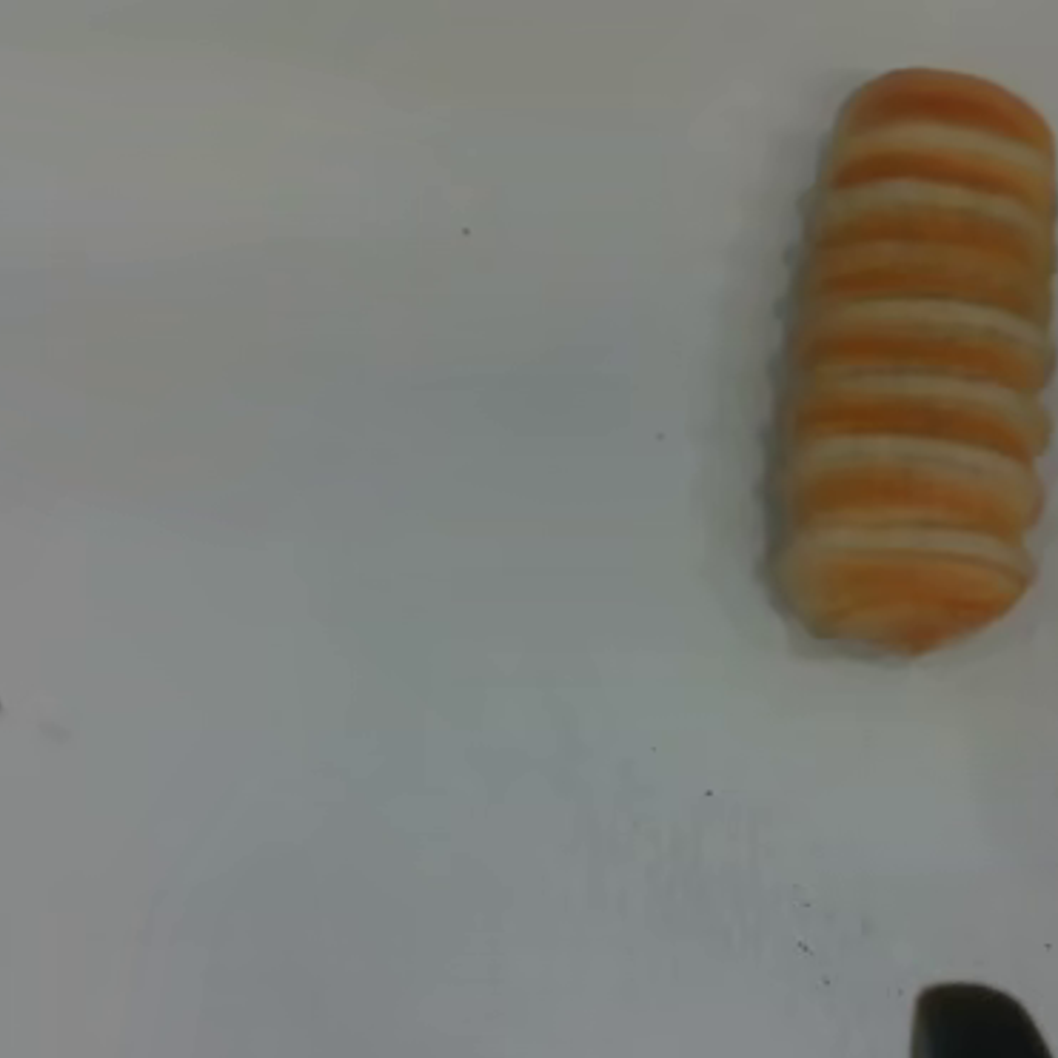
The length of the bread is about 14.6 cm.
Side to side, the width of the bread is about 6.4 cm.
